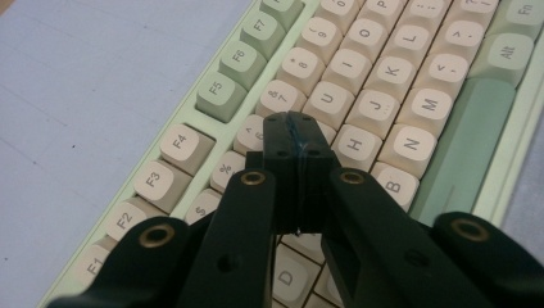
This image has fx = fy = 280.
If a pan meant to centre the keyboard seen at 412,73 went the wrong way, which edge of the view would the keyboard seen at 412,73 drift toward, right or left? Format: JSON -> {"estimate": "right"}
If a hand at the photo's centre retreats from the keyboard seen at 412,73, does it go left or right? Format: JSON -> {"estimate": "left"}
Dragging the key seen at 161,182 to the right in the image: away from the centre or toward the centre? Format: JSON -> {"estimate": "toward the centre"}
